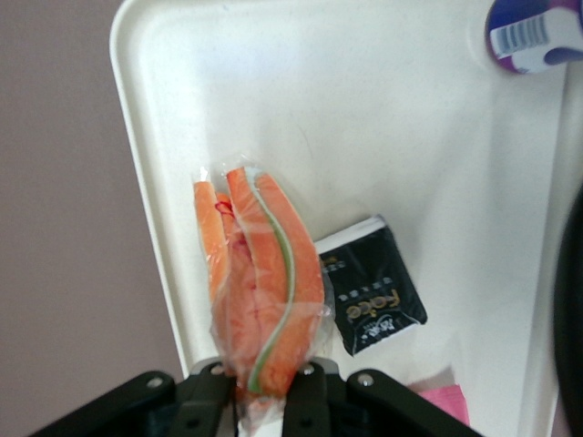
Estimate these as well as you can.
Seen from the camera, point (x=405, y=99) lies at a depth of 198 millimeters.
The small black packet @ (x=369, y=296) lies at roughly 195 millimeters from the camera.
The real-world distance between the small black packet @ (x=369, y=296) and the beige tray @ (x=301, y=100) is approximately 115 millimeters.
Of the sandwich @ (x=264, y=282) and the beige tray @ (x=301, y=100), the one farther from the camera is the beige tray.
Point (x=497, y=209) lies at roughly 223 millimeters from the camera.
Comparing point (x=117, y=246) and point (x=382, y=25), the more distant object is point (x=117, y=246).
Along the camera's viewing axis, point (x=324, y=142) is 202 millimeters out.
